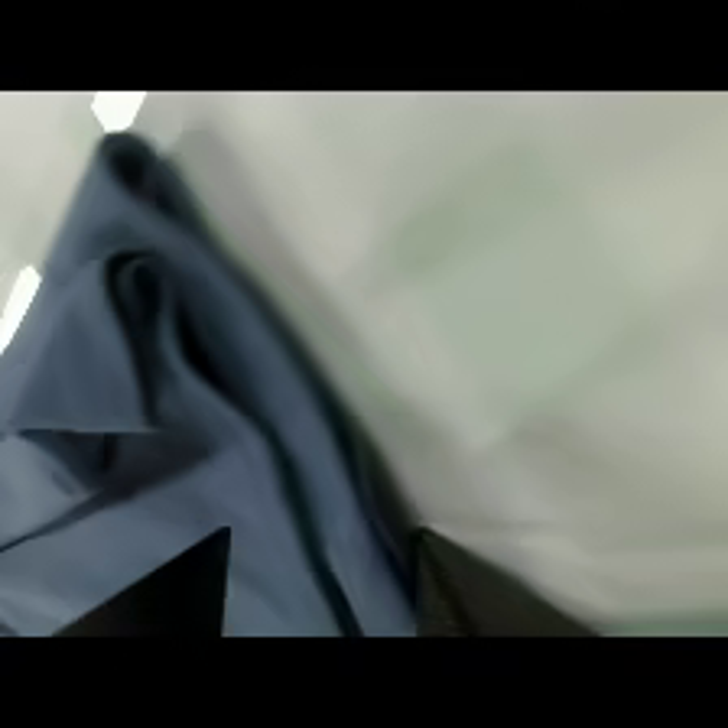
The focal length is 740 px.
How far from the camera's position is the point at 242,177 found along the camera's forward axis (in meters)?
0.173

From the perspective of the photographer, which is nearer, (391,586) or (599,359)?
(599,359)

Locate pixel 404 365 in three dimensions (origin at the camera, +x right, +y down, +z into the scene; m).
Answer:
(0.019, -0.009, 0.163)

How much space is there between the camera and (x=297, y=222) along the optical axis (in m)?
0.167

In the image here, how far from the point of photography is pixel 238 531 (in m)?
0.227

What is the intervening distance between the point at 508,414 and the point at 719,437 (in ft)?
0.127

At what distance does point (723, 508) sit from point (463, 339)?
55 mm

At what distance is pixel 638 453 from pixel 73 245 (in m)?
0.170

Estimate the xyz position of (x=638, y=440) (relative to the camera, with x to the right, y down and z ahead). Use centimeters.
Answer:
(5.7, 0.6, 13.2)

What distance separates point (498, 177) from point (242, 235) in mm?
73

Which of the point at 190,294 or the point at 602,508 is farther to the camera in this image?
the point at 190,294

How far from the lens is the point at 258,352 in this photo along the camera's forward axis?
0.193 meters

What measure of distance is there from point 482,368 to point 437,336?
0.012 metres

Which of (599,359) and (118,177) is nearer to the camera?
(599,359)

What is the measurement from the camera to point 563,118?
11.8cm

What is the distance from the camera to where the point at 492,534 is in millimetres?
166

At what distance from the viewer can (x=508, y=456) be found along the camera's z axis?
0.510ft

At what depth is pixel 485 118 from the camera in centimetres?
12.7

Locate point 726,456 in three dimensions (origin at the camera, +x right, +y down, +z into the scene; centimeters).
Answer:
(6.7, 0.9, 12.3)

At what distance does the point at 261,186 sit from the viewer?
17.0cm

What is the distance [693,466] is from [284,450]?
0.103 metres
